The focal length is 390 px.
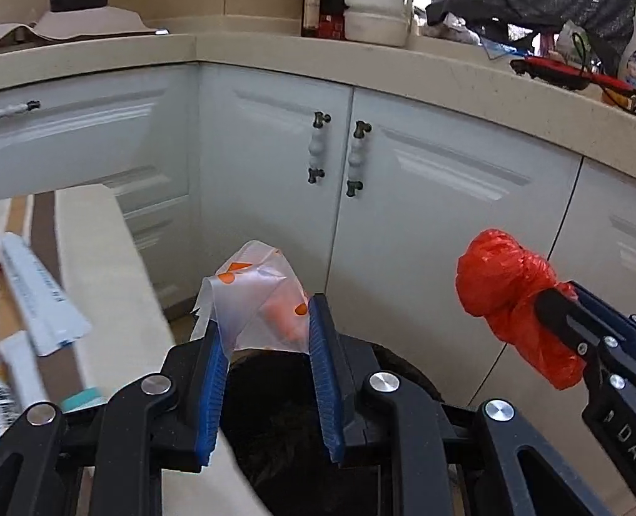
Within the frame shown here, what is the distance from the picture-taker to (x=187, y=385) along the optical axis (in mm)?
83

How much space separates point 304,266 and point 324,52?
1.312ft

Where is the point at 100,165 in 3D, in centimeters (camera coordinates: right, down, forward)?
(-43.2, -17.9, 66.3)

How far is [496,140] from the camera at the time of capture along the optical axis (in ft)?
1.388

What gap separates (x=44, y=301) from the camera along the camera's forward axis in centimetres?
22.0

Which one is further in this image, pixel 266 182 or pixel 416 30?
pixel 416 30

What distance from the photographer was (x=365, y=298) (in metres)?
0.670

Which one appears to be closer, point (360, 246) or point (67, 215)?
point (67, 215)

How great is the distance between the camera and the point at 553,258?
429 mm

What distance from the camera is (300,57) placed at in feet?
1.765

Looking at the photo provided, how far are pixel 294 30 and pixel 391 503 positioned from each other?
1.119 metres

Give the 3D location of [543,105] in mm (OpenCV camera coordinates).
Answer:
(254, -156, 344)

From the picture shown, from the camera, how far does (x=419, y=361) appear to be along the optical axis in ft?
2.083

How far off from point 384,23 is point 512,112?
24.74 inches

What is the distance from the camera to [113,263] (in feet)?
0.966

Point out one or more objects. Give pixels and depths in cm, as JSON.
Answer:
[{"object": "beige counter", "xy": [451, 75], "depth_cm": 40.1}, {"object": "black-lined trash bin", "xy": [313, 471], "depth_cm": 44.5}, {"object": "crumpled red plastic bag", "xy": [507, 281], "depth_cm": 17.5}]

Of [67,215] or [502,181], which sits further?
[502,181]

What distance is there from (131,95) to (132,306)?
1.878 feet
